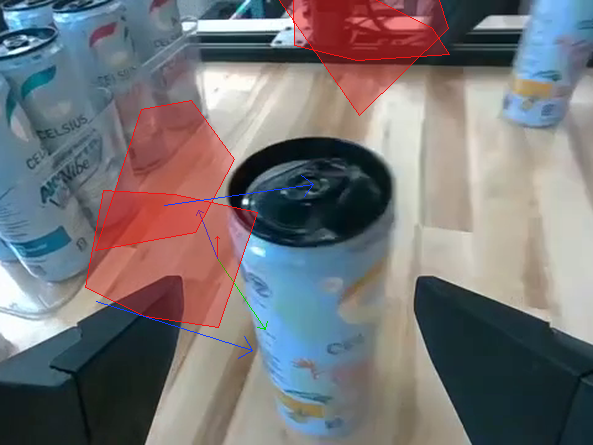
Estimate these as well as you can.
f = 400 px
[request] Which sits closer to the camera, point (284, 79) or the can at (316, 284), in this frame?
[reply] Closer: the can at (316, 284)
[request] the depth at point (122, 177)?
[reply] It's about 33.4cm away.
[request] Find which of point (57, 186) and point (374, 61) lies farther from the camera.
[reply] Point (374, 61) is more distant.
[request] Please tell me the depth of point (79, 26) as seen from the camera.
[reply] Somewhere near 30.6cm.
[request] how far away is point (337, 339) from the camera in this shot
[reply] It's 13.6cm away.
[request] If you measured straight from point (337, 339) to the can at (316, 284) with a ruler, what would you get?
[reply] The distance is about 3.1cm.
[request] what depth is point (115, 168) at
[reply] The camera is 32.3cm from point (115, 168).
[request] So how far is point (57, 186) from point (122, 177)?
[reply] ~7.0cm
